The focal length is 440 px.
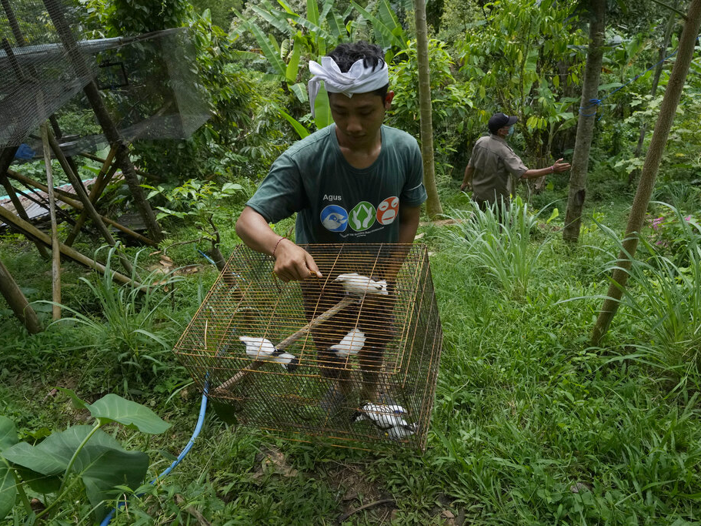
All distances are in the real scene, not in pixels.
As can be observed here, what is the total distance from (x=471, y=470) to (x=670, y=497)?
723mm

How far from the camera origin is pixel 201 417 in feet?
6.65

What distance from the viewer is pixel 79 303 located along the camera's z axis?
348cm

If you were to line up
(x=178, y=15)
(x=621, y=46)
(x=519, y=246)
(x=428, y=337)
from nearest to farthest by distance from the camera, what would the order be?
(x=428, y=337) < (x=519, y=246) < (x=178, y=15) < (x=621, y=46)

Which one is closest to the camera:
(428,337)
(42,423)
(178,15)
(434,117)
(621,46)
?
(428,337)

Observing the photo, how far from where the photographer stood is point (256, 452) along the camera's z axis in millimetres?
2153

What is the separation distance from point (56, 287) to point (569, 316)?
10.9ft

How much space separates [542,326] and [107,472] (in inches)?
91.3

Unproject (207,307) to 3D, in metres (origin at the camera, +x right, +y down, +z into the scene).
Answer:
(-0.52, 0.16, 1.60)

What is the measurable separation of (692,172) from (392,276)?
634 cm

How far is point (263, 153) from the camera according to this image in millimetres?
6331

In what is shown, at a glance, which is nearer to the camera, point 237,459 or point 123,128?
point 237,459

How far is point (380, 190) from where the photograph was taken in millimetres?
1777

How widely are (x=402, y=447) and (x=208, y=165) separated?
16.4 feet

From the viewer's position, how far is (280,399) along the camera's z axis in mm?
1535

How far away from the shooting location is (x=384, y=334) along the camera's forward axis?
1.55m

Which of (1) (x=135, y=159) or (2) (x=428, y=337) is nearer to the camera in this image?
(2) (x=428, y=337)

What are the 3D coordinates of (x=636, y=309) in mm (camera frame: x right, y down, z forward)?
(1358, 219, 2117)

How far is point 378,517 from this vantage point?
181cm

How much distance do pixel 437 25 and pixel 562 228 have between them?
9.81 m

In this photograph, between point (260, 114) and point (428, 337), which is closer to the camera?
point (428, 337)

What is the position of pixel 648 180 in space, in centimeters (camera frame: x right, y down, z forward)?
(129, -36, 194)

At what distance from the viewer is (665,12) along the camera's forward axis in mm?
5749
